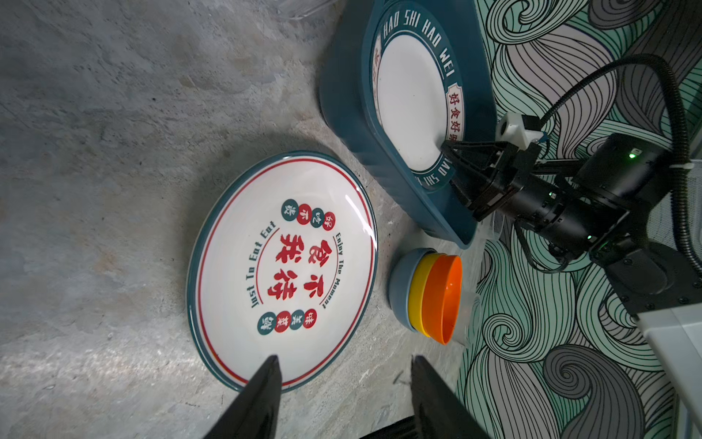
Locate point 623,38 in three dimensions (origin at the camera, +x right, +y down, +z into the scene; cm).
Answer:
(50.4, -31.8, 44.7)

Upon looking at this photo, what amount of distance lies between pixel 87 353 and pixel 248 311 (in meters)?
0.091

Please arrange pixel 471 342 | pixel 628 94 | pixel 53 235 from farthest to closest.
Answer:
pixel 471 342 > pixel 628 94 > pixel 53 235

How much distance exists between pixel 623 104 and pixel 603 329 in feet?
1.627

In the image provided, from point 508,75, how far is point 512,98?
0.219 ft

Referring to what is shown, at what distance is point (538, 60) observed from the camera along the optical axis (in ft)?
1.732

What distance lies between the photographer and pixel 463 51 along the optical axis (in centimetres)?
35.5

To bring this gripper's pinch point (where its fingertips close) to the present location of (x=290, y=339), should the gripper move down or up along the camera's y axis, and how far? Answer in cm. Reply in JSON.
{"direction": "down", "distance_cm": 4.9}

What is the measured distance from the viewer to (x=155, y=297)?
0.159 m

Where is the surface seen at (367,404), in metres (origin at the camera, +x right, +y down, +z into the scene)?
(0.031, 0.245, 0.361)

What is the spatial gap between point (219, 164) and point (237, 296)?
0.094m

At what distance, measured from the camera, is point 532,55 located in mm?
522

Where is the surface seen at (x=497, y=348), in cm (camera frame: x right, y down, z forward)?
(44.3, 33.5, 71.9)

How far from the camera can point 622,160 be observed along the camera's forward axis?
0.256 meters

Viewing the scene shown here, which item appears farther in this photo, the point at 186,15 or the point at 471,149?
the point at 471,149

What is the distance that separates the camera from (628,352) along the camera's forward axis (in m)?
0.573

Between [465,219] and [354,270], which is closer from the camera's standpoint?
[354,270]

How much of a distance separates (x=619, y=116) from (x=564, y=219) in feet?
1.718

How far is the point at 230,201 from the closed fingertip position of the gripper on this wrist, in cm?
12.3

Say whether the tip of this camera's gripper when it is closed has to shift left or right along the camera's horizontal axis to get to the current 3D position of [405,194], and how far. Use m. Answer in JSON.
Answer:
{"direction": "right", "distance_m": 0.071}

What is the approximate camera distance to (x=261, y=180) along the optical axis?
7.25 inches

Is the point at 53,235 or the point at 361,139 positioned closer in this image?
the point at 53,235

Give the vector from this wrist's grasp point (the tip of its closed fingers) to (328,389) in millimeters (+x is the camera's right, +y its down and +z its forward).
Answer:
(-20, 131, 199)

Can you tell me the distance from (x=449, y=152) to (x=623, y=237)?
0.196 meters

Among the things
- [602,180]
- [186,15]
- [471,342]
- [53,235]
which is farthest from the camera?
[471,342]

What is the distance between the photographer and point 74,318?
0.134 metres

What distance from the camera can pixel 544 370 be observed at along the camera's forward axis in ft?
2.121
